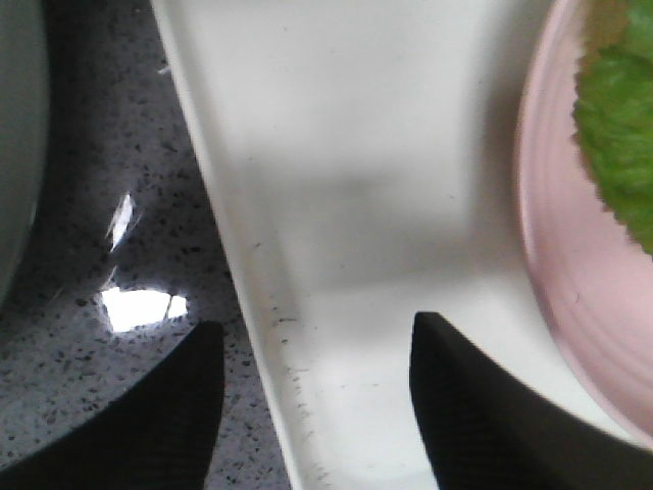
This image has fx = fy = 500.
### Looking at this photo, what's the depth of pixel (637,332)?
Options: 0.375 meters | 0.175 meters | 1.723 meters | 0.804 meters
0.175 meters

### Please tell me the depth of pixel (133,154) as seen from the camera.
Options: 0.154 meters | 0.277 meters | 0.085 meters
0.154 meters

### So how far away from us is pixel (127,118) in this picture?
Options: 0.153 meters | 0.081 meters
0.153 meters

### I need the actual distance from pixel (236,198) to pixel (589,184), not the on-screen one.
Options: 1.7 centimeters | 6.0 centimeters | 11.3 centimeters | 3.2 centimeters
11.3 centimeters

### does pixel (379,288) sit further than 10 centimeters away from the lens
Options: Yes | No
Yes

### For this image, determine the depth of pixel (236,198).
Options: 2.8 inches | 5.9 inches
5.9 inches

